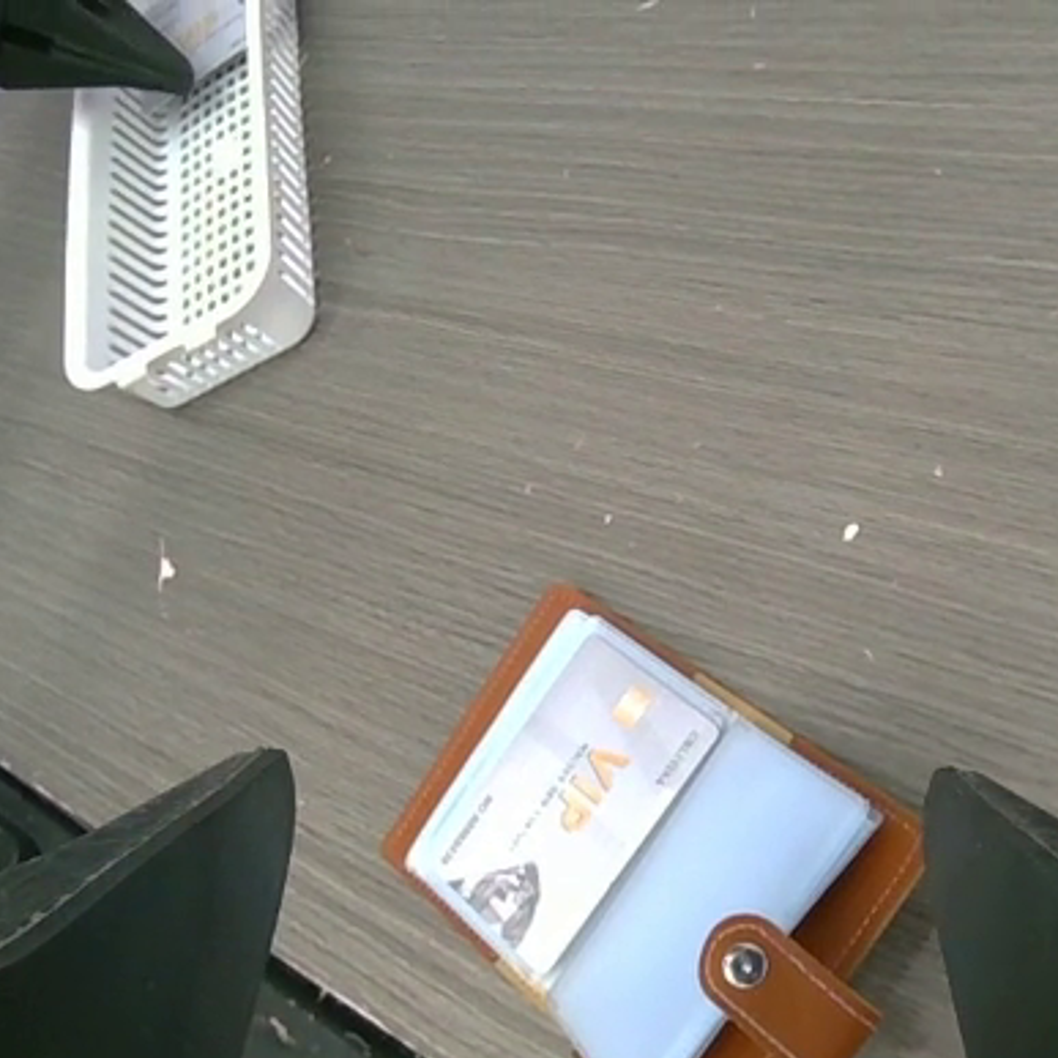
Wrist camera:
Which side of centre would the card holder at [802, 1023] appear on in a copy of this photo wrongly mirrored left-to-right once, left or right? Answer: left
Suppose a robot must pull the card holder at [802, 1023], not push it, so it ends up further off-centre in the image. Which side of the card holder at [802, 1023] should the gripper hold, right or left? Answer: right
